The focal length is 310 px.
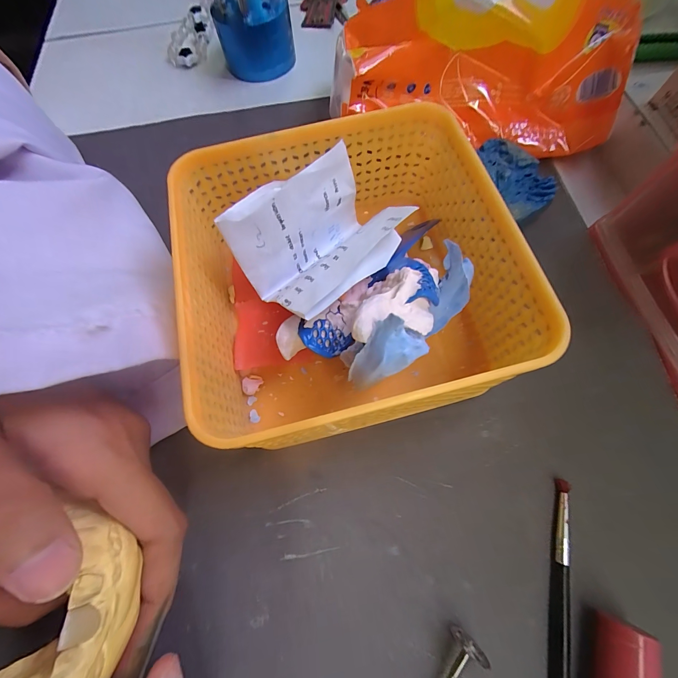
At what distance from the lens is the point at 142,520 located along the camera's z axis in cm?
10.9

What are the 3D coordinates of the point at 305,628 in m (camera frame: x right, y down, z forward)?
(-0.014, 0.121, 0.128)

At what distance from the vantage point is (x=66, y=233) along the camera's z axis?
5.83 inches

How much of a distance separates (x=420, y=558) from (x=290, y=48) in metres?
0.361

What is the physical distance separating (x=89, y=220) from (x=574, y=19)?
0.922 ft

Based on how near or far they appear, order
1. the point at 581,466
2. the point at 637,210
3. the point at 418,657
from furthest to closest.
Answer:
the point at 637,210
the point at 581,466
the point at 418,657

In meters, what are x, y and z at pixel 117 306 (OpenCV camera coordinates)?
(-0.091, -0.013, 0.126)

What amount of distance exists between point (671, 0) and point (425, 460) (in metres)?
0.400

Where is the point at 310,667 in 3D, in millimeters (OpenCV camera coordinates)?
(-12, 132, 124)

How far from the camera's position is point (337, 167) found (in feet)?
0.475

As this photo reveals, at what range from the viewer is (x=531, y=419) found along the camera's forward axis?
0.506ft

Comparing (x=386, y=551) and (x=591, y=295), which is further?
(x=591, y=295)

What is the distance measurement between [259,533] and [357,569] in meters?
0.047

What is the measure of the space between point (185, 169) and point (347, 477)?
16.0 centimetres

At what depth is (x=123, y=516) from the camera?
0.107 metres

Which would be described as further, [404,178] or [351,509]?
[404,178]

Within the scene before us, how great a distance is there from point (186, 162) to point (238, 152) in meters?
0.023

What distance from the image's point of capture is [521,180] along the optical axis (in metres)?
0.186

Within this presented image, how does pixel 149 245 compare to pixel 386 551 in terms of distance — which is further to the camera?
pixel 149 245

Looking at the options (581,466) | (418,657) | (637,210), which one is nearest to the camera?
(418,657)

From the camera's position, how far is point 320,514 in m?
0.142

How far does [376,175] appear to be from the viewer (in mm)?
173

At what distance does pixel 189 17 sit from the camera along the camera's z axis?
0.926ft
